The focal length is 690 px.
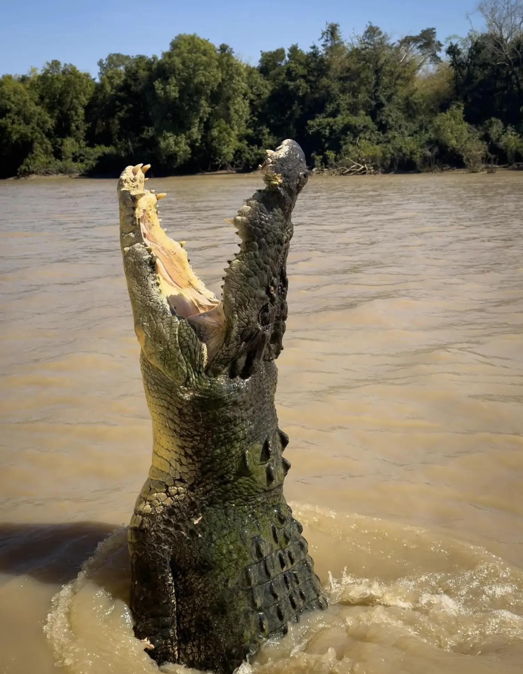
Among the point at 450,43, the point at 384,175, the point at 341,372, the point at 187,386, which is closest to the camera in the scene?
the point at 187,386

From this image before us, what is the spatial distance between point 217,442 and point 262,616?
0.59m

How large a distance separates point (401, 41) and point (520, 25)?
784 centimetres

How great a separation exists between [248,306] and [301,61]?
40872 mm

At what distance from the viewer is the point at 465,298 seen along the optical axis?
23.2 feet

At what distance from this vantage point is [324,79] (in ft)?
126

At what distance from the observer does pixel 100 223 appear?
14.3m

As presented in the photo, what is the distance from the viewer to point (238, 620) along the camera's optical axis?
2225 mm

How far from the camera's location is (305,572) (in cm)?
243

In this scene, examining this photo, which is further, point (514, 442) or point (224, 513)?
point (514, 442)

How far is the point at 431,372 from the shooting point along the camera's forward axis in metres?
5.12

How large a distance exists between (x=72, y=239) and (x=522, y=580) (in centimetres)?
1018

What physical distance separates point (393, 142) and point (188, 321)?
33.6 metres

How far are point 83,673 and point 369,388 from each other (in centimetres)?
306

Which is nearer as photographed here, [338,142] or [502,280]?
[502,280]

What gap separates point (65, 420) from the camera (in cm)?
441

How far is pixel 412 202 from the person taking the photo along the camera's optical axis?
17578mm

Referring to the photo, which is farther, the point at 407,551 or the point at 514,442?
the point at 514,442

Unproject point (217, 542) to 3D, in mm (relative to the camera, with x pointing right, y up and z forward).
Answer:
(-143, -673, 2244)

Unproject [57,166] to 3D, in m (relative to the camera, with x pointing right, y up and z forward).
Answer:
(-11.74, 9.80, 39.34)

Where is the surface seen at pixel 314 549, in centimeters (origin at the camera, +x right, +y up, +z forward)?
(25, -98, 315)

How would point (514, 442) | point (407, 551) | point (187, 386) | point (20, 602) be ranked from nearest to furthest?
point (187, 386)
point (20, 602)
point (407, 551)
point (514, 442)

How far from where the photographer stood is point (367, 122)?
3641 centimetres
